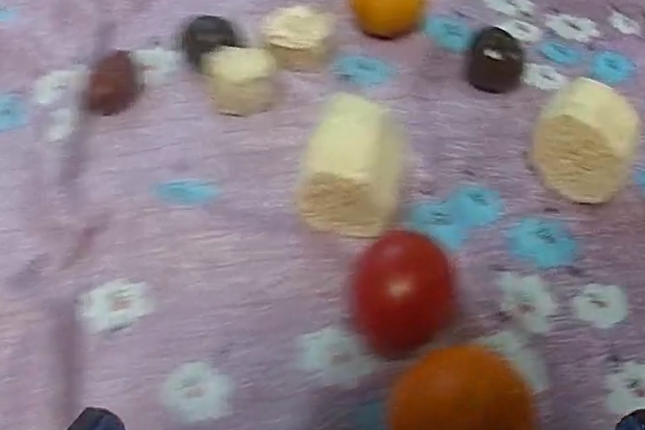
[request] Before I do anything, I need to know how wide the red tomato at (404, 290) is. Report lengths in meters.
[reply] ~0.030 m
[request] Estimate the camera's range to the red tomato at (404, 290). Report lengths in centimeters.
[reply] ~14.4 cm
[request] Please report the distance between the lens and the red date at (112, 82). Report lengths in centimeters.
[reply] ~19.9 cm
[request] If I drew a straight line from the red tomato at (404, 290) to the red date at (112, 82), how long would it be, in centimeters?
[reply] ~13.8 cm
